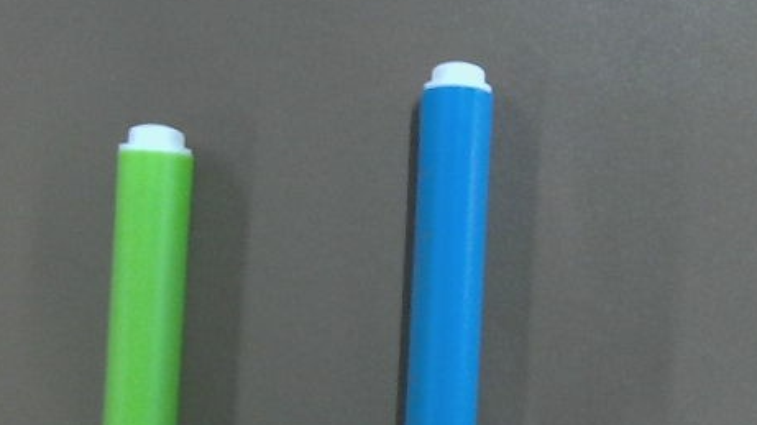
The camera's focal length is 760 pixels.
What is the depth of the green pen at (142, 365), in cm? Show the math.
Real size ~ 1.5 cm
Opposite edges: (107, 363), (179, 368)
Apparent size = sqrt((179 - 107)**2 + (368 - 363)**2) = 72 px
Distance from the camera = focal length * real size / apparent size = 760 * 1.5 / 72 = 15.8 cm
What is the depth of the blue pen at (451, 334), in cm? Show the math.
Real size ~ 1.5 cm
Opposite edges: (410, 332), (480, 336)
Apparent size = sqrt((480 - 410)**2 + (336 - 332)**2) = 70 px
Distance from the camera = focal length * real size / apparent size = 760 * 1.5 / 70 = 16.3 cm
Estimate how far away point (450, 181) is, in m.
0.165
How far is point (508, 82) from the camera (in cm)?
17.7
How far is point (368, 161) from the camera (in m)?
0.176
